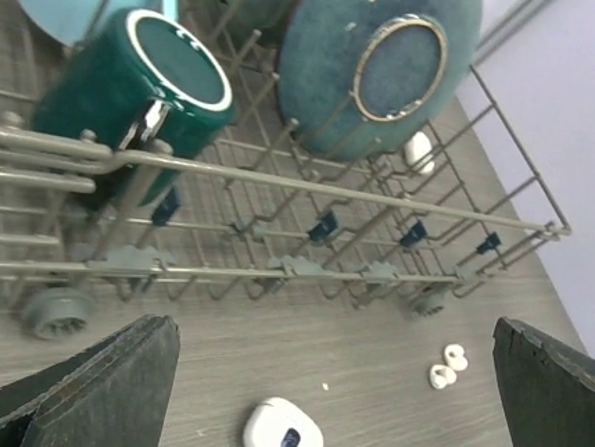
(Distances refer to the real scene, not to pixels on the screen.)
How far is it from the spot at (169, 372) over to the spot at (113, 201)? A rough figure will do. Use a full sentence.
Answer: The vector from the spot at (169, 372) to the spot at (113, 201) has a length of 7 inches.
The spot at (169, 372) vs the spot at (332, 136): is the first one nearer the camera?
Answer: Yes
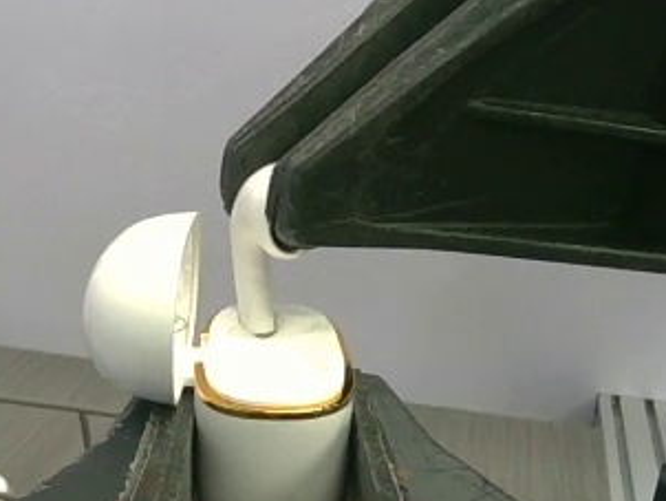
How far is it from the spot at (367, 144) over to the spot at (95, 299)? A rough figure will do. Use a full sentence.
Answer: The vector from the spot at (367, 144) to the spot at (95, 299) has a length of 2 inches.
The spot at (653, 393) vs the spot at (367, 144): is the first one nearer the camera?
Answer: No
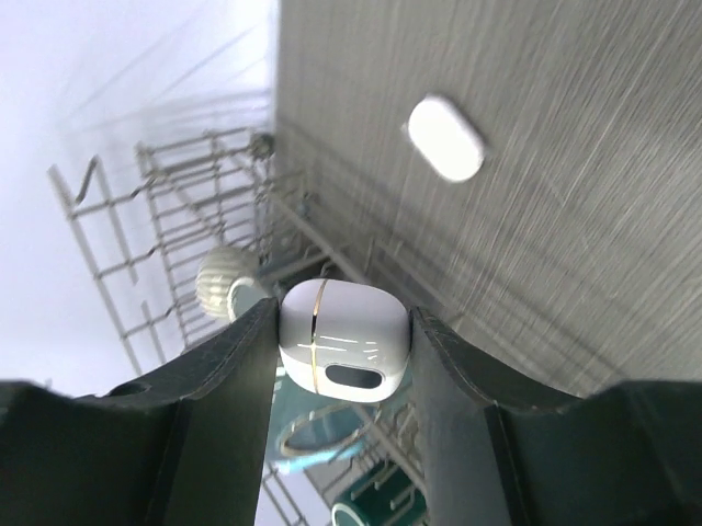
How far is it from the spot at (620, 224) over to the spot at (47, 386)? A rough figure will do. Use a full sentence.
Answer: The vector from the spot at (620, 224) to the spot at (47, 386) has a length of 26 inches.
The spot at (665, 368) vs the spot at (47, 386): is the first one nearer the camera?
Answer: Yes
